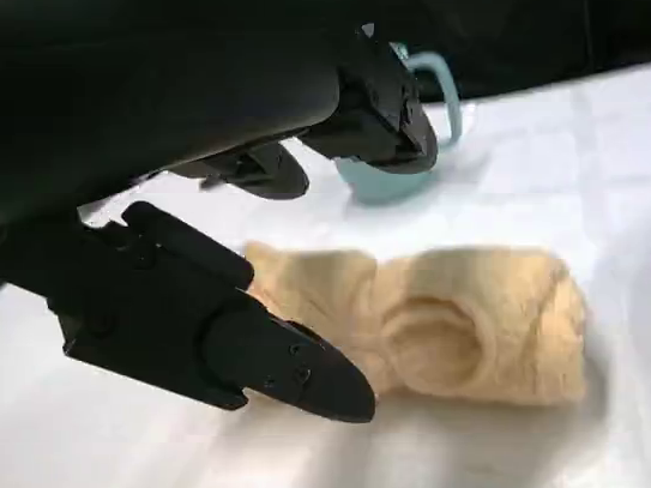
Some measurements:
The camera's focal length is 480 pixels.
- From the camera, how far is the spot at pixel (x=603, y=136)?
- roughly 31.9 cm
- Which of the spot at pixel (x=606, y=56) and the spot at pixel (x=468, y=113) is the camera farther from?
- the spot at pixel (x=606, y=56)
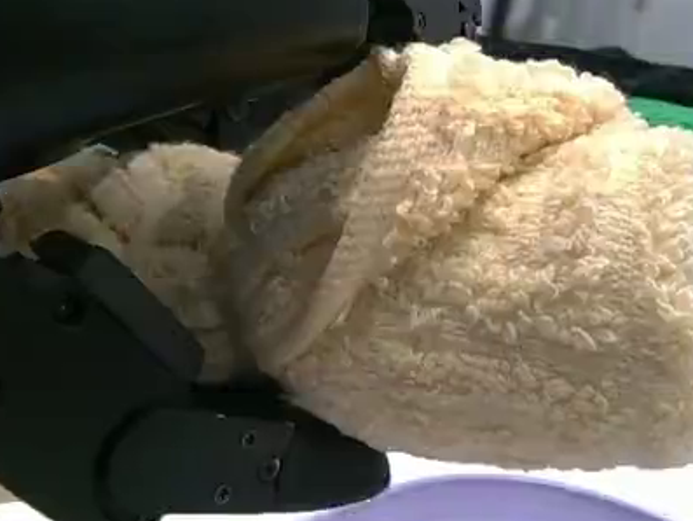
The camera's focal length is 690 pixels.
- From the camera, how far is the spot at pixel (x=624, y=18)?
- roughly 168.5 cm
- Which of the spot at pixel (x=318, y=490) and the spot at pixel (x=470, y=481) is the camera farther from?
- the spot at pixel (x=470, y=481)
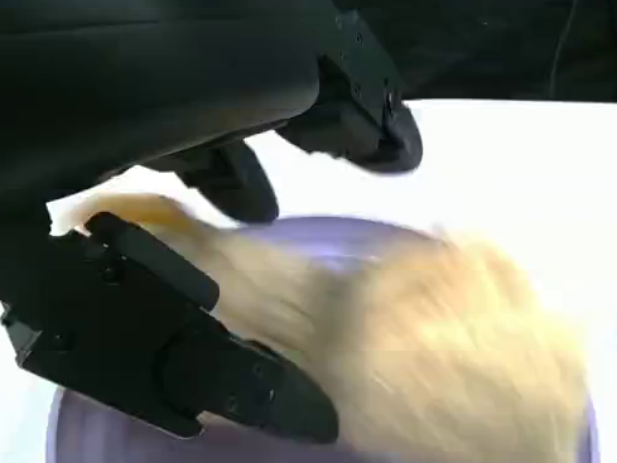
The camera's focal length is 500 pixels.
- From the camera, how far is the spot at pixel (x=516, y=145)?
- roughly 39.0 cm
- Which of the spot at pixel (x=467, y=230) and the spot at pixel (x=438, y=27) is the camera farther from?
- the spot at pixel (x=438, y=27)
